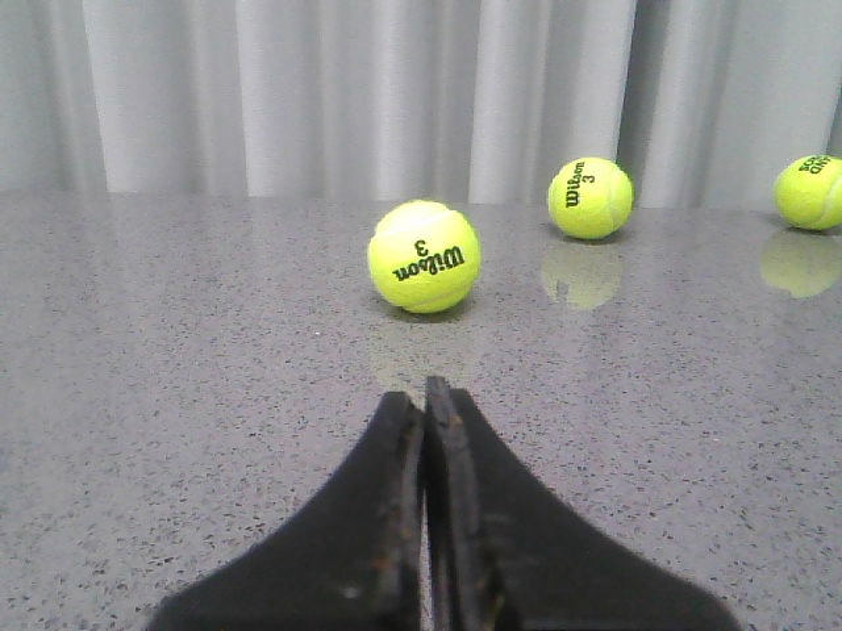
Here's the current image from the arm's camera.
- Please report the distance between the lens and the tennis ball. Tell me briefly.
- Seen from the camera, the tennis ball lies at a depth of 14.3in.
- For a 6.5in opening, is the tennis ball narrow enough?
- Yes
